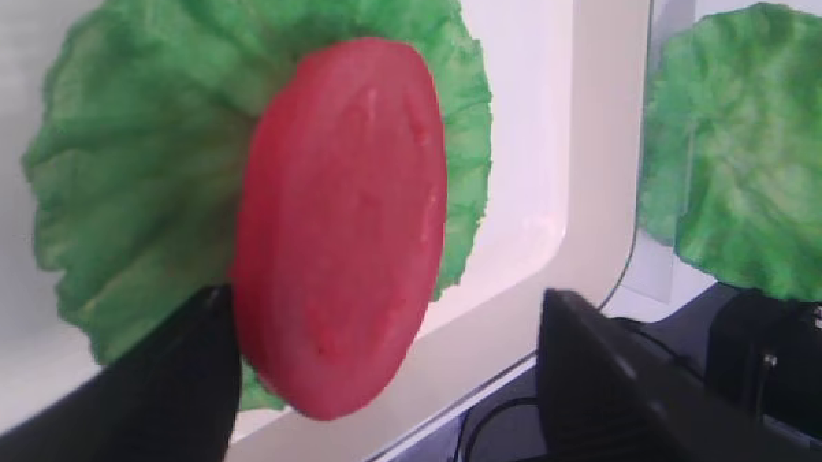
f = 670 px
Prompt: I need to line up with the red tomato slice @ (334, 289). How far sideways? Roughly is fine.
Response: 1 cm to the left

